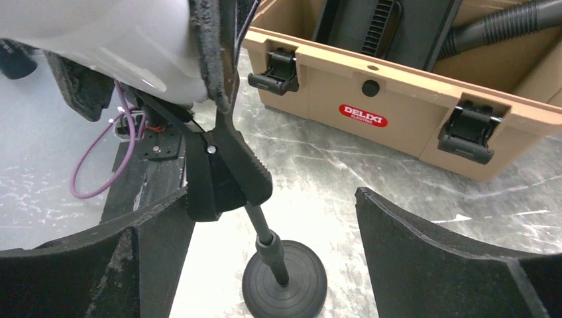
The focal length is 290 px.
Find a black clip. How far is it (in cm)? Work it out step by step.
Pixel: (276, 81)
Edges: (248, 76), (295, 70)
Apparent size = √((295 - 248)² + (76 - 70)²) = 47 px
Real size ≈ 6.9 cm
Depth = focal length · real size / apparent size = 290 · 6.9 / 47 = 42.6 cm
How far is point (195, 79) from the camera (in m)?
0.09
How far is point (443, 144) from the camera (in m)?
0.31
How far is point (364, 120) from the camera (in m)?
0.46
